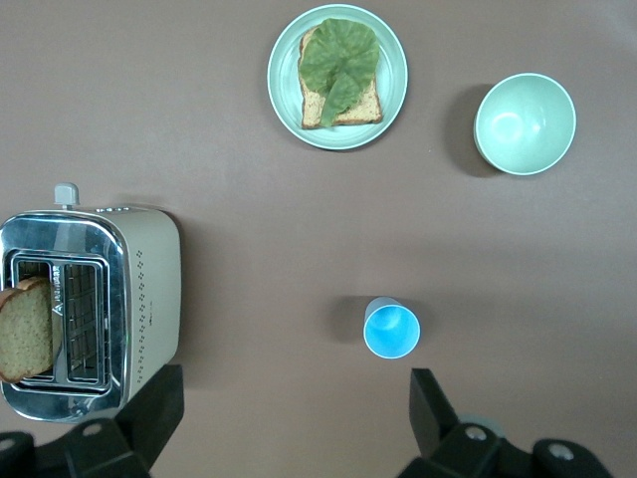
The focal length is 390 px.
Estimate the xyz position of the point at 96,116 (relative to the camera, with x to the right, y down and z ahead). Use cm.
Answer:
(-34.2, -19.3, 58.0)

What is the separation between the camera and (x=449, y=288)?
60.5 cm

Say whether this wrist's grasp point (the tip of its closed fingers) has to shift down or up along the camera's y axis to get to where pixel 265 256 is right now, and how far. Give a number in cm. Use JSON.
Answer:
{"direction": "up", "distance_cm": 4.2}

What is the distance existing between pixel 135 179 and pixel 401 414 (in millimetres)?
566

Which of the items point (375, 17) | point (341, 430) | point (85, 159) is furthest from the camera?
point (341, 430)

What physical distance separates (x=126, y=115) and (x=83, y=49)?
0.369 ft

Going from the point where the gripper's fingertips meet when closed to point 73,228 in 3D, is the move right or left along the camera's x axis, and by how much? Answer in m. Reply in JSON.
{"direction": "left", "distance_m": 0.265}

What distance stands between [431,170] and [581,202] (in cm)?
23.7

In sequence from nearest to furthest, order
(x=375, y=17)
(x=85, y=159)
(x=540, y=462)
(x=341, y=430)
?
(x=540, y=462) → (x=375, y=17) → (x=85, y=159) → (x=341, y=430)

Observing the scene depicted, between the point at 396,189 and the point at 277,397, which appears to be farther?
the point at 277,397

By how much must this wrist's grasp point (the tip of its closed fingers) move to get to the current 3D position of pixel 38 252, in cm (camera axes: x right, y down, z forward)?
(-30.6, -5.2, 26.2)

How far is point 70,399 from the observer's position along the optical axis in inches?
17.94

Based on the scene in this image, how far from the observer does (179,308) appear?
23.24 inches

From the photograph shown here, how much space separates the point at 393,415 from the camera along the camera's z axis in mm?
632

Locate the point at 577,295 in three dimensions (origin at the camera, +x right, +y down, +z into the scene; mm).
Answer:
(404, 82, 603)

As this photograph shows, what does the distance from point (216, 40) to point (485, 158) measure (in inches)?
16.78

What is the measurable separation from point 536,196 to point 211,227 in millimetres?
502

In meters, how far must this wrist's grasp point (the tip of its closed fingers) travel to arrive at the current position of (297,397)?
0.505

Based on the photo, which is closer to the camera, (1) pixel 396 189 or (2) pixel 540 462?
(2) pixel 540 462

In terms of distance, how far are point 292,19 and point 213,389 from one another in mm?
588

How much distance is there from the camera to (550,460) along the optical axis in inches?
3.70

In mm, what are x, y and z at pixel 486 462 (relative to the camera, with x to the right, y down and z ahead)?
(41, 54, 94)

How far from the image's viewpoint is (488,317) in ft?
2.000

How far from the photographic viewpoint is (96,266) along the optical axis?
1.407 ft

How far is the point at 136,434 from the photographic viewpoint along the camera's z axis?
0.115 metres

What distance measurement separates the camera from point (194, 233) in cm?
60.0
